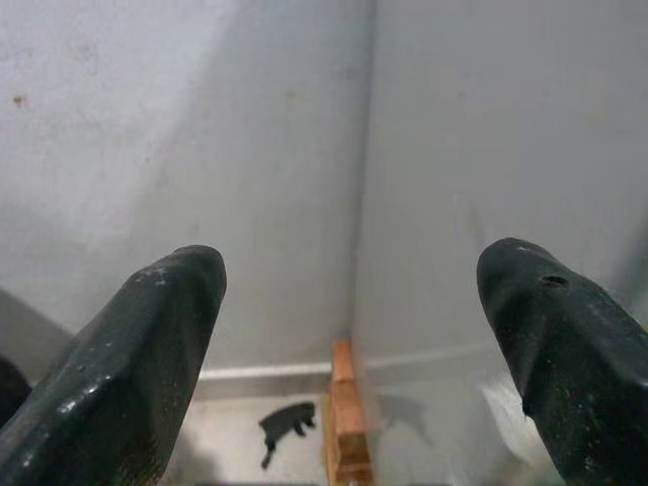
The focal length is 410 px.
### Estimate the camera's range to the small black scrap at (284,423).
Roughly 876 mm.

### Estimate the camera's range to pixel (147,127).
Roughly 558 mm.

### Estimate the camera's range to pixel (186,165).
Roughly 594 mm.

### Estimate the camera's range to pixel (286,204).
Roughly 640 mm.

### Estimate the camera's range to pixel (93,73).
Roughly 512 mm.

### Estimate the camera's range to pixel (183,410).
Roughly 80 mm.

